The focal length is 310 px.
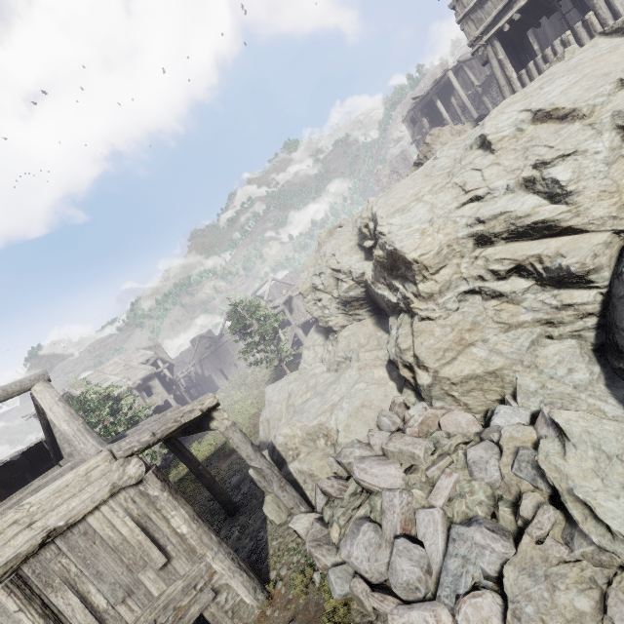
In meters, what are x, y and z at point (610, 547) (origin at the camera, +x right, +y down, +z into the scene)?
(3.67, 2.89, 3.83)

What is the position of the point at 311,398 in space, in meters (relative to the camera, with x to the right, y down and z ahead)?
(-0.02, 3.33, 12.05)

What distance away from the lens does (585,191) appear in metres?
5.81

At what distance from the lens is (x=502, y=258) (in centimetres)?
676

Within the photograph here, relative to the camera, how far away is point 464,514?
5223 mm

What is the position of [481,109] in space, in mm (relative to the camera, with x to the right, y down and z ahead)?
(16283, -19473, 30031)

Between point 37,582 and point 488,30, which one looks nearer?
point 37,582

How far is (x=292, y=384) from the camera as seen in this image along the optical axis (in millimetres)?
15922

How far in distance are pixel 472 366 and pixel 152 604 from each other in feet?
25.9

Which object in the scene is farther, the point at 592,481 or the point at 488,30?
the point at 488,30

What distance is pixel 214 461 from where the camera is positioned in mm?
18906

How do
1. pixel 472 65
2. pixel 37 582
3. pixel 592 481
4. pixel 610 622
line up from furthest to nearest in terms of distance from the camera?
pixel 472 65 → pixel 37 582 → pixel 592 481 → pixel 610 622

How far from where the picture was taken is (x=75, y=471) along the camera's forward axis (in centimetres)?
593

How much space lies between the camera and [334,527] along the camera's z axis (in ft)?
23.0

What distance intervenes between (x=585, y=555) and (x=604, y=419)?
80.3 inches

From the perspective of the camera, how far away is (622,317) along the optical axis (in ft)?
17.4

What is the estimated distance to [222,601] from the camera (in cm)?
656

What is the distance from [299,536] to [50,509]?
5441 millimetres

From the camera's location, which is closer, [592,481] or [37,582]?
[592,481]

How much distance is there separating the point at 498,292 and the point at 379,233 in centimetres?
333

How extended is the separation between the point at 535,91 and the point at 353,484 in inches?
406

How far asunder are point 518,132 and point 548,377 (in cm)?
541

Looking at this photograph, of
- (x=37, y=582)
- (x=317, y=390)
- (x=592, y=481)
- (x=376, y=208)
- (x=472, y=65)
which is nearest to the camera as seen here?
(x=592, y=481)
